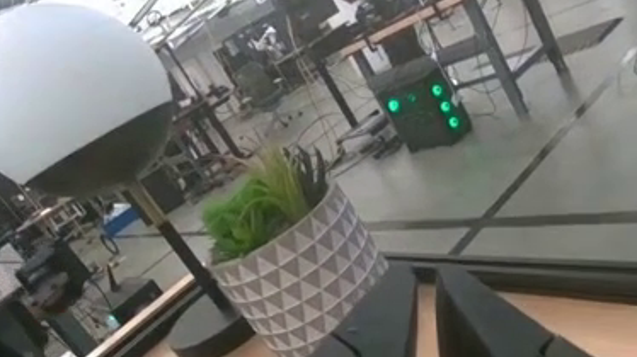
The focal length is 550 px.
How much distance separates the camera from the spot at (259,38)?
Approximately 4.06 metres.
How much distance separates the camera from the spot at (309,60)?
Approximately 4.01 metres.
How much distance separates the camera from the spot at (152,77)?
Approximately 0.59 metres.
